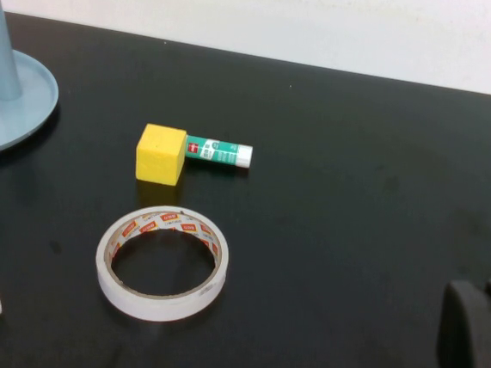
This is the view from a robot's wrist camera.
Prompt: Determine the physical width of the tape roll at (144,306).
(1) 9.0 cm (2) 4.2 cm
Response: 1

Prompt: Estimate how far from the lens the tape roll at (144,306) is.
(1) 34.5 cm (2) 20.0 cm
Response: 1

